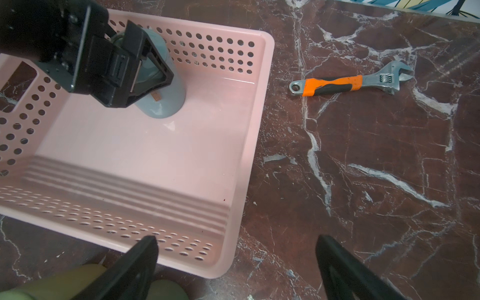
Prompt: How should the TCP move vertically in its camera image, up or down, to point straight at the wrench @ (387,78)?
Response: up

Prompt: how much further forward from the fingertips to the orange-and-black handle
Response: approx. 8.6 in

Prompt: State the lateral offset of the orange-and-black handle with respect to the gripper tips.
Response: right by 4.7 in

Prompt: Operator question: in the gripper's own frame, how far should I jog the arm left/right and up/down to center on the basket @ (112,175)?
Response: left by 7.2 in, down by 2.2 in

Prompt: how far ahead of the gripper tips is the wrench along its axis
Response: approx. 9.1 in

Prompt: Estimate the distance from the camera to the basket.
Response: approx. 9.7 in

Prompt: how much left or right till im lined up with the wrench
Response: right by 9.6 in

